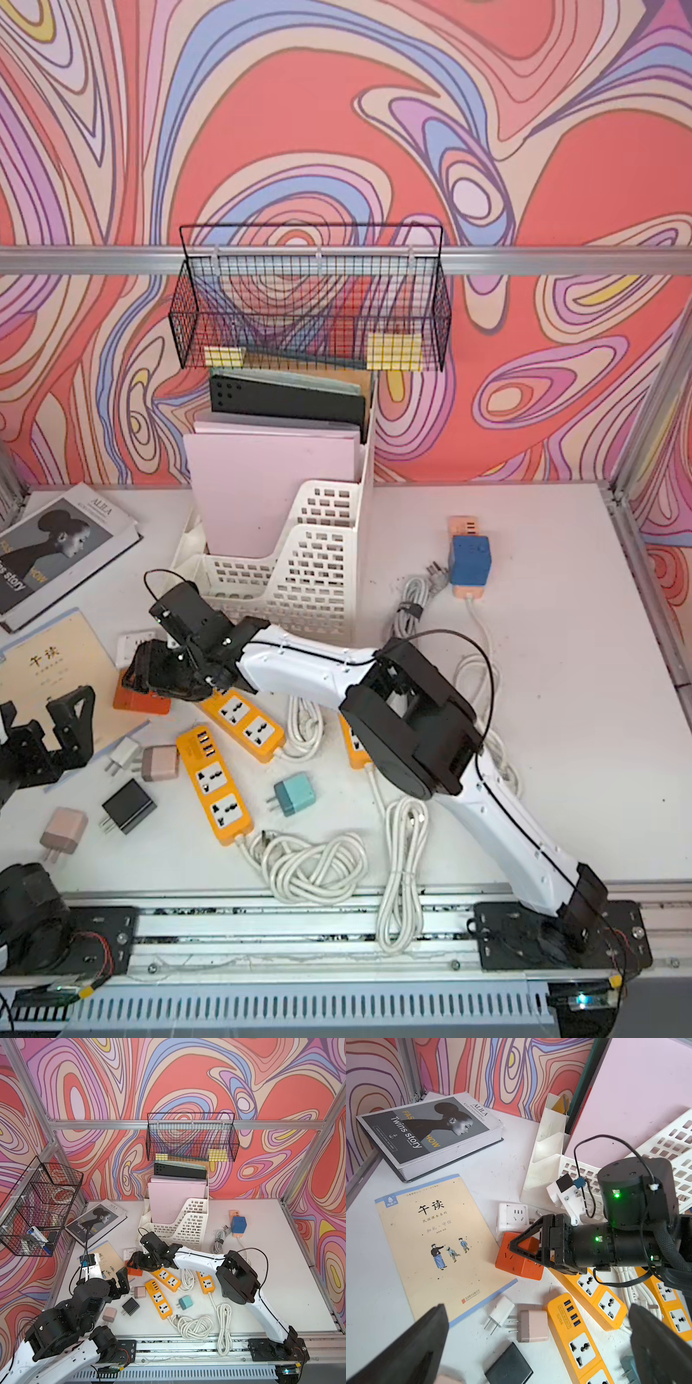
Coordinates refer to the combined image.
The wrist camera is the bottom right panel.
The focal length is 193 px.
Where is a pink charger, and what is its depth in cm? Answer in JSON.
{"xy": [532, 1325], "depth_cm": 30.2}
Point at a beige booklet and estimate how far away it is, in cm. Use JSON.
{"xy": [438, 1245], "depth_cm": 35.0}
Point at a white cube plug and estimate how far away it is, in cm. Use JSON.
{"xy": [514, 1218], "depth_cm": 35.7}
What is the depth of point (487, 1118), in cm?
51.3
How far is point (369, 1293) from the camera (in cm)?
29.0
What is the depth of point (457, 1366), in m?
0.272
